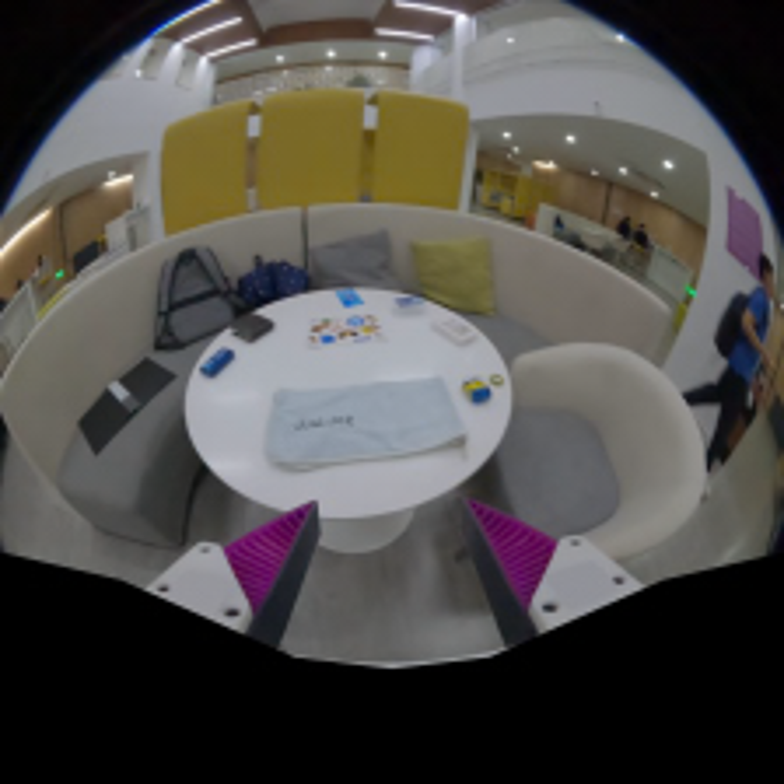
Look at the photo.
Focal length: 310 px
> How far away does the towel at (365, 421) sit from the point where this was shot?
Around 58.8 cm.
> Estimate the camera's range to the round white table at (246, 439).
About 54.5 cm.
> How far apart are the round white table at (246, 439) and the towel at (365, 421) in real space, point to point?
About 23.9 cm, straight-line.
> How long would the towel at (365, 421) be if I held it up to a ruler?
around 38.3 cm
